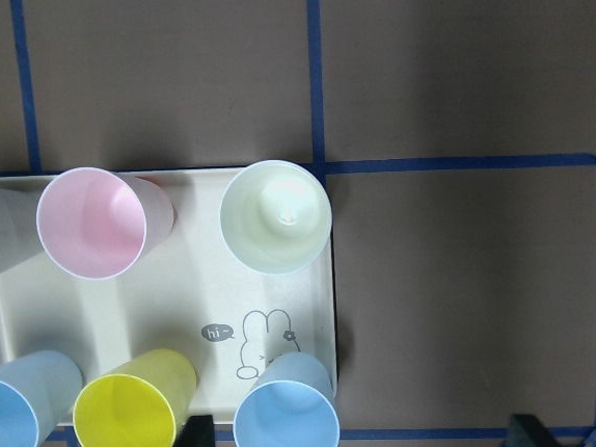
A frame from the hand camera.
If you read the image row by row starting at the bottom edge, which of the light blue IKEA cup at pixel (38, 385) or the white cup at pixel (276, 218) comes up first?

The light blue IKEA cup.

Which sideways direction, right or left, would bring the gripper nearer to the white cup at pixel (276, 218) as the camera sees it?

Left.

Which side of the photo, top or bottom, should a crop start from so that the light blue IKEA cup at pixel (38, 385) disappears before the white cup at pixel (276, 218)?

Bottom.

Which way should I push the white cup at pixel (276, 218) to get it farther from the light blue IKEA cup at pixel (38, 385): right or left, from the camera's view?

Right.

